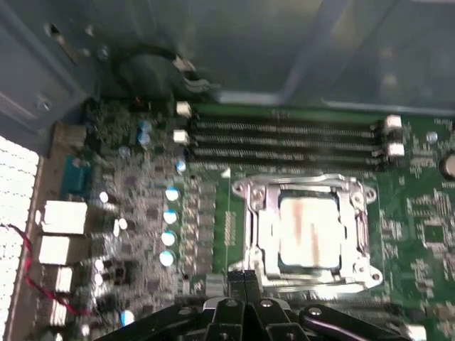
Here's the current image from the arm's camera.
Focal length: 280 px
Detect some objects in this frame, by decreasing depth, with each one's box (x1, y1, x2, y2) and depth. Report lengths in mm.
1. black memory slot: [187, 127, 380, 146]; 207 mm
2. black memory slot: [193, 142, 373, 158]; 205 mm
3. black memory slot: [196, 114, 378, 132]; 204 mm
4. black memory slot: [191, 134, 382, 155]; 204 mm
5. black memory slot: [187, 146, 381, 165]; 201 mm
6. black memory slot: [187, 154, 382, 171]; 201 mm
7. green motherboard: [80, 100, 455, 340]; 199 mm
8. silver CPU processor: [230, 174, 383, 293]; 185 mm
9. black cable: [110, 44, 177, 97]; 155 mm
10. red wire: [0, 224, 93, 315]; 141 mm

